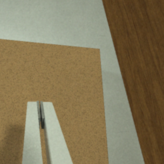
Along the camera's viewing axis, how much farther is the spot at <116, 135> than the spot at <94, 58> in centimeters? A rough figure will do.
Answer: 6 cm
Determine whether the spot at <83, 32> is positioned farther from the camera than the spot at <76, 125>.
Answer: yes
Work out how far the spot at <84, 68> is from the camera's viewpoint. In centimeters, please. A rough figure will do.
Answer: 25 cm
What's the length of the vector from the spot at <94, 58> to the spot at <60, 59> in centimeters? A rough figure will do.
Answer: 5 cm
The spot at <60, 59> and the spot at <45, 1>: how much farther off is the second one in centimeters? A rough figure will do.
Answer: 8 cm
